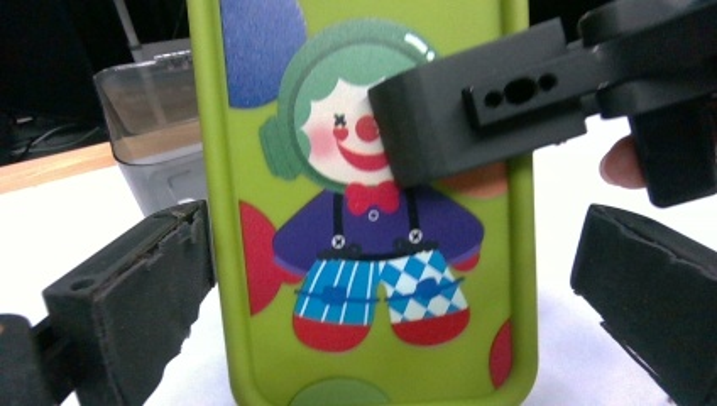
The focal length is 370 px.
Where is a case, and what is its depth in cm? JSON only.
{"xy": [377, 274], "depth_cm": 7.6}
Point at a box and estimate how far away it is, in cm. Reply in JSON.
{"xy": [146, 88], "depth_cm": 31.2}
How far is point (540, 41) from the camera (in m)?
0.064
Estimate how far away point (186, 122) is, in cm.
34.7
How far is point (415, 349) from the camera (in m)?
0.077
